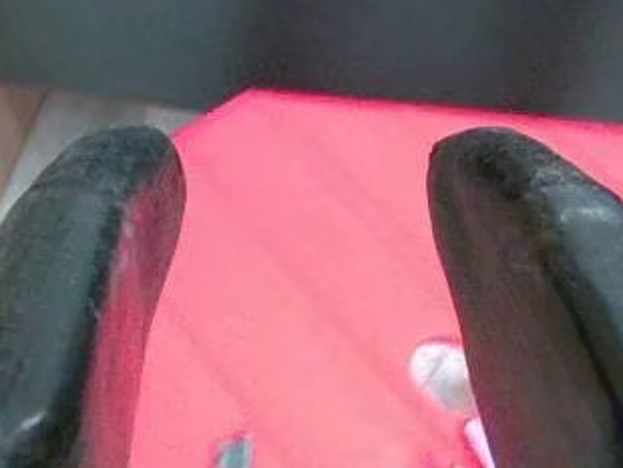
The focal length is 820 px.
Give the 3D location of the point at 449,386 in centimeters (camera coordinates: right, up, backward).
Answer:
(5.1, -5.7, -31.8)

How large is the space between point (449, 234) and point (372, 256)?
25.0 cm

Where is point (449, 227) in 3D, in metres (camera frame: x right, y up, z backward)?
(0.016, 0.001, -0.098)

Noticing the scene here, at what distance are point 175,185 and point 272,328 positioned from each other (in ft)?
0.770

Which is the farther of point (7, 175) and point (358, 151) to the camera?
point (7, 175)

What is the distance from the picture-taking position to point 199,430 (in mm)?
303

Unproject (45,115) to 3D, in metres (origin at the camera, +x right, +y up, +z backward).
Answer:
(-0.302, 0.133, -0.891)

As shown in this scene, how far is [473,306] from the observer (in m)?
0.089

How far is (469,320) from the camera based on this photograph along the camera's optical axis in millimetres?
92

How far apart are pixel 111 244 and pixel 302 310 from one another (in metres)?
0.267

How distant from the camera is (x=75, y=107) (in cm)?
90.3

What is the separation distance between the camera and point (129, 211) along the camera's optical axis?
2.85 inches

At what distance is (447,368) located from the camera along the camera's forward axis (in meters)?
0.322

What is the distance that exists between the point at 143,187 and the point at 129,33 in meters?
0.511

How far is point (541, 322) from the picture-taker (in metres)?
0.070

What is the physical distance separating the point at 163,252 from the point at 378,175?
0.930ft

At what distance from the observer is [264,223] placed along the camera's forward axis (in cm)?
35.2

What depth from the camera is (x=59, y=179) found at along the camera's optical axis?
0.074 metres
